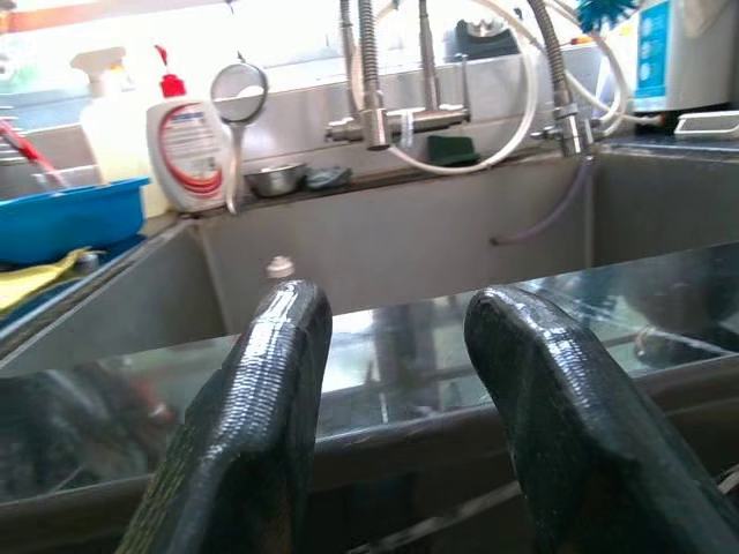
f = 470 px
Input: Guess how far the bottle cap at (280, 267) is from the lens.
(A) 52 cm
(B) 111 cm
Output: A
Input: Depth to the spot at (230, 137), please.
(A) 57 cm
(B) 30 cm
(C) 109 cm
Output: A
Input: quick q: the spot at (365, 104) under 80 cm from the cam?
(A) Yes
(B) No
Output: A
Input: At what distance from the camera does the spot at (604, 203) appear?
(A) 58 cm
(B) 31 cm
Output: A
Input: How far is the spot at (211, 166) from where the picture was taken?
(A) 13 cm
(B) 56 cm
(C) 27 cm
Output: B
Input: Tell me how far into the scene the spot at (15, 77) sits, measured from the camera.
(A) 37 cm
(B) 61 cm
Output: B
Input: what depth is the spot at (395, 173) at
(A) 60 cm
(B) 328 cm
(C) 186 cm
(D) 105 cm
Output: A
